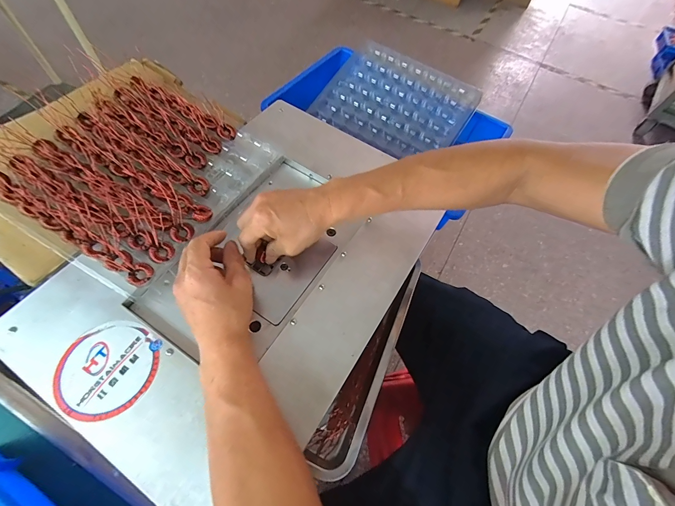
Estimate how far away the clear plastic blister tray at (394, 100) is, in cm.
64.6
